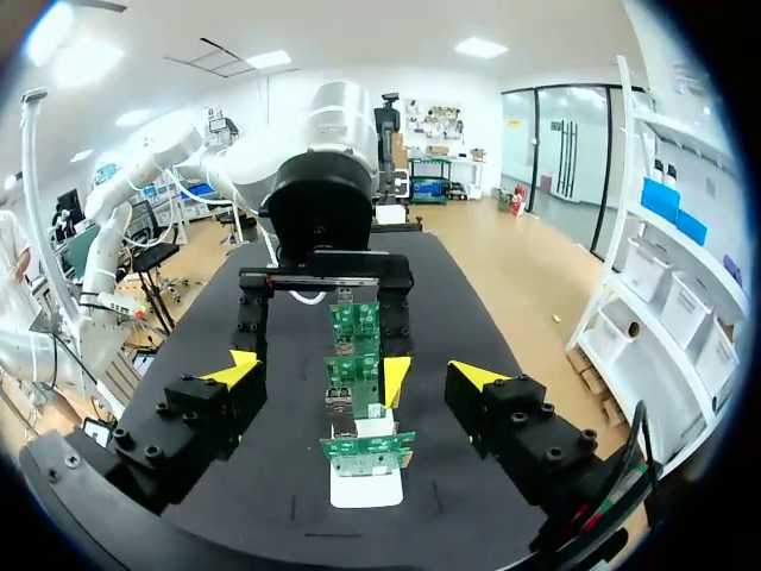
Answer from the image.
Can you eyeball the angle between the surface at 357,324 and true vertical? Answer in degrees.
4
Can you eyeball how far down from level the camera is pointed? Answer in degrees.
33
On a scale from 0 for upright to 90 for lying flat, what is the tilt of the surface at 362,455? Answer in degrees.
0
